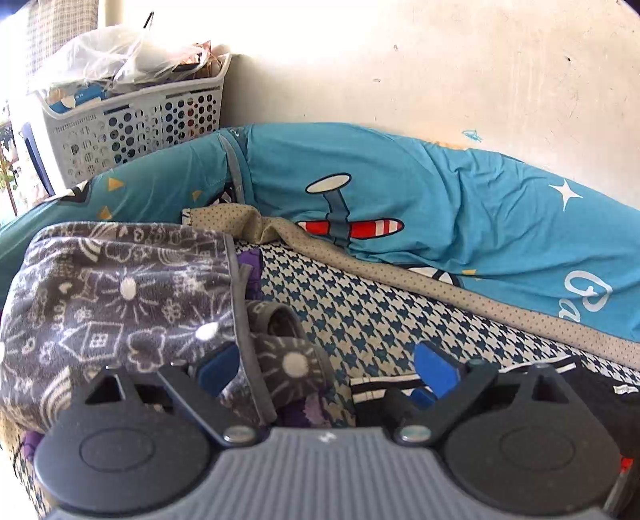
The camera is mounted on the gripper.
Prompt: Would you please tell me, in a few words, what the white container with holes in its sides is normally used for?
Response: Holding laundry or household items

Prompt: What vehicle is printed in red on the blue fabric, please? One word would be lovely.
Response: Airplane

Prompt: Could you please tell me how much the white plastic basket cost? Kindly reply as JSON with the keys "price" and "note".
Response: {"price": null, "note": "The price can't be determined from the photo."}

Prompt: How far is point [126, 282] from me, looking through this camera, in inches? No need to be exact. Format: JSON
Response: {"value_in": 7}

